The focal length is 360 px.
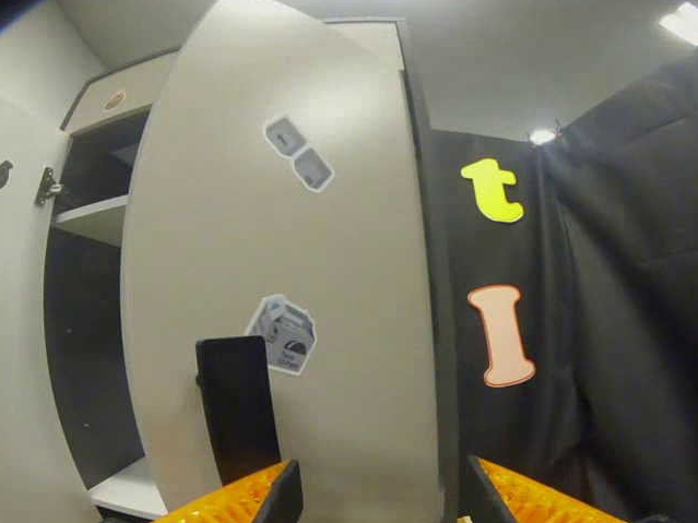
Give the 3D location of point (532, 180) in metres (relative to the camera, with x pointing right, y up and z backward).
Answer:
(0.614, 0.340, -1.050)

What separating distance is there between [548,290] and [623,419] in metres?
0.487

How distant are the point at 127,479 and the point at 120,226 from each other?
43.6 centimetres

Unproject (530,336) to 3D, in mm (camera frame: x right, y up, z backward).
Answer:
(507, -225, -854)

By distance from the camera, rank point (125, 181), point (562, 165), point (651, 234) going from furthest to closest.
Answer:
point (562, 165) → point (651, 234) → point (125, 181)

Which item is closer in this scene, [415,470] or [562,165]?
[415,470]

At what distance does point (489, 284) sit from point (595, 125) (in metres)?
0.672

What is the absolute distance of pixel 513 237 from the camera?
955mm

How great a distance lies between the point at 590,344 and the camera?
770mm

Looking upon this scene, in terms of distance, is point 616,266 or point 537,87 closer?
point 616,266

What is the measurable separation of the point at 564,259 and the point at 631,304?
292mm

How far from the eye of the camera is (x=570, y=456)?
71.1cm

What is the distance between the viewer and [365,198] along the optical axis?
301 mm

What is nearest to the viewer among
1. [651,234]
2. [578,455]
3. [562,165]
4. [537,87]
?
[651,234]

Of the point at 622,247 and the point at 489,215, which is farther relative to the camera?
the point at 489,215

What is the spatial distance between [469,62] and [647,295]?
1.506 meters

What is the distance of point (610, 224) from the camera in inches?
29.84

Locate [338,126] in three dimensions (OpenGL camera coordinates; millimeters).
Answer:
(-13, 151, -316)

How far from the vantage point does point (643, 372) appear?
1.911 feet

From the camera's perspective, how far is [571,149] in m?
0.902

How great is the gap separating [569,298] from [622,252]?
24.0 cm

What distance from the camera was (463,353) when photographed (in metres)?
0.790

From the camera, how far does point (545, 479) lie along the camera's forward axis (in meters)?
0.707
